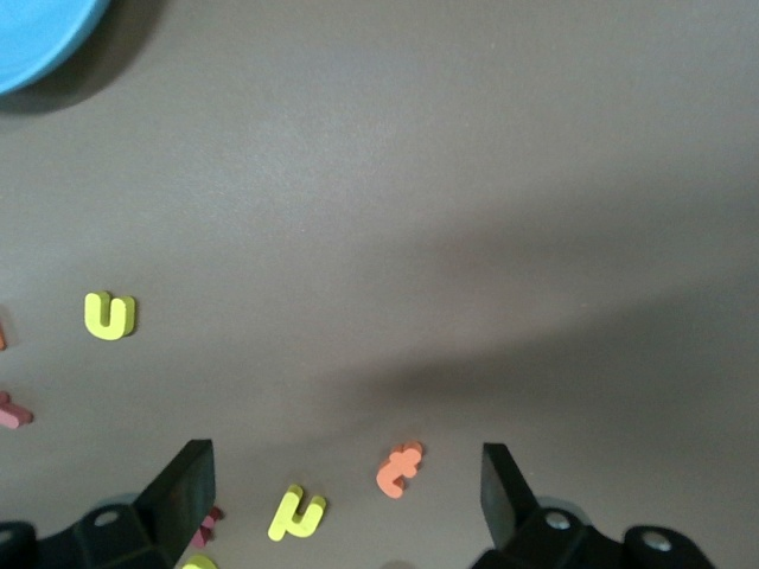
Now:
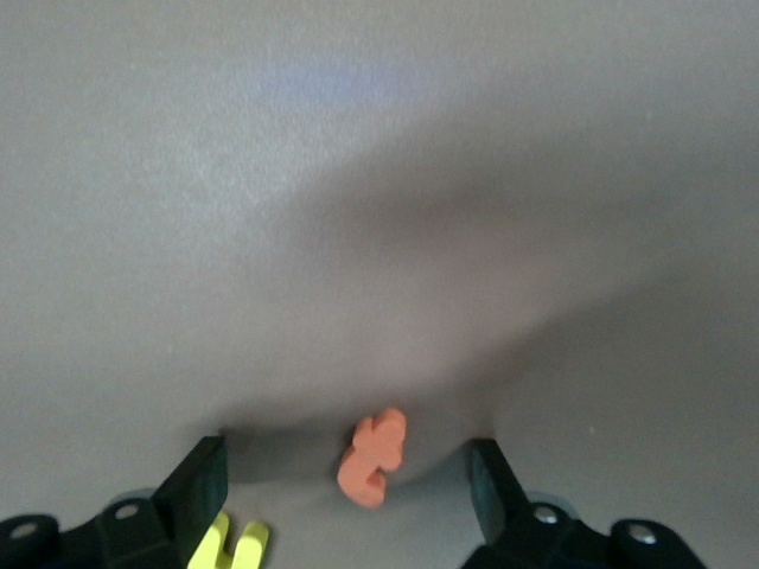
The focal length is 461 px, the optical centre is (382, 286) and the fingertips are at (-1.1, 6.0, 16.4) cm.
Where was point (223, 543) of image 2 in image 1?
[297, 505]
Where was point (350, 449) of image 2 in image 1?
[386, 461]
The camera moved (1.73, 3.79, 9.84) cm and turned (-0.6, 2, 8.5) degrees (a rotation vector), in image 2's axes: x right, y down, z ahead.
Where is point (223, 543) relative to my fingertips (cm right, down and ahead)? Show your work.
In image 1: (297, 505)
Lens distortion: small
With the camera's turn undone = (297, 505) rotated by (0.6, -2, -8.5) degrees = (314, 512)
Parallax in x = 314 - 223 = 91 px
Pixels from centre = 314 - 382 = -68 px
Depth = (focal length · move right - pixels from centre · move ahead) / parallax = (461 · 1.73 - (-68) · 9.84) / 91 = (797.53 - (-669.12)) / 91 = 1466.65 / 91 = 16.1 cm
Right of the camera ≈ -5.7 cm
Down from the camera ≈ 9.1 cm
From the fingertips = (right, down, depth) - fingertips = (-5.7, 9.1, 16.1) - (-1.1, 6.0, 16.4) = (-4.6, 3.1, -0.3) cm
Is that point where the fingertips would close? no
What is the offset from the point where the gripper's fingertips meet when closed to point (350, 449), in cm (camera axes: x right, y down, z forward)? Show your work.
In image 1: (386, 461)
Lens distortion: small
With the camera's turn undone = (386, 461) rotated by (0.6, -2, -8.5) degrees = (395, 454)
Parallax in x = 395 - 350 = 45 px
Pixels from centre = 395 - 382 = 13 px
Depth = (focal length · move right - pixels from centre · move ahead) / parallax = (461 · 1.73 - 13 · 9.84) / 45 = (797.53 - 127.92) / 45 = 669.61 / 45 = 14.9 cm
Right of the camera = (x - centre x) · depth / focal length = (350 - 382) · 14.9 / 461 = -1.0 cm
Down from the camera = (y - centre y) · depth / focal length = (449 - 286) · 14.9 / 461 = 5.3 cm
From the fingertips = (right, down, depth) - fingertips = (-1.0, 5.3, 14.9) - (-1.1, 6.0, 16.4) = (0.1, -0.7, -1.5) cm
Is that point where the fingertips would close? yes
